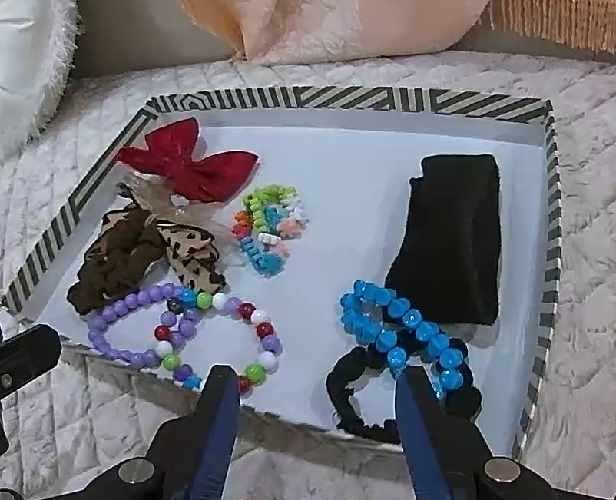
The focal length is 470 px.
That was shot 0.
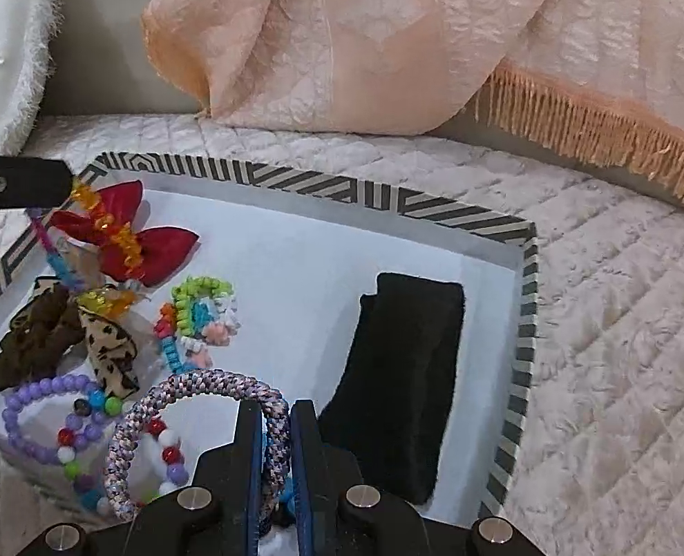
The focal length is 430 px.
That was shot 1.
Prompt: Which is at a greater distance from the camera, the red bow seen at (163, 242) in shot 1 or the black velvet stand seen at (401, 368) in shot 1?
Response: The red bow.

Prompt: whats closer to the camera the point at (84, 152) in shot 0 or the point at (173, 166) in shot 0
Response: The point at (173, 166) in shot 0.

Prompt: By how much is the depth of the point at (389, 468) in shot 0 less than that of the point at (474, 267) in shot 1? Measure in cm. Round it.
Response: 5 cm.

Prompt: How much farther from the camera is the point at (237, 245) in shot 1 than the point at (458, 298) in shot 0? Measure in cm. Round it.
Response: 6 cm.

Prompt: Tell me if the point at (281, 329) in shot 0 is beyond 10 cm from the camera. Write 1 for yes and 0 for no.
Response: 1

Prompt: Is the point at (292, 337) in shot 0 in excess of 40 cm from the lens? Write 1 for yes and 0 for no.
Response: 0

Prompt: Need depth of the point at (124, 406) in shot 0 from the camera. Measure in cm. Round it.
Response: About 25 cm.

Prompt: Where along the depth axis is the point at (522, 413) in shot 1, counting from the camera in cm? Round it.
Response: About 15 cm.

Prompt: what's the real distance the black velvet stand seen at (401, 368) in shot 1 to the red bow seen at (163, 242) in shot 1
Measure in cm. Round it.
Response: About 17 cm.

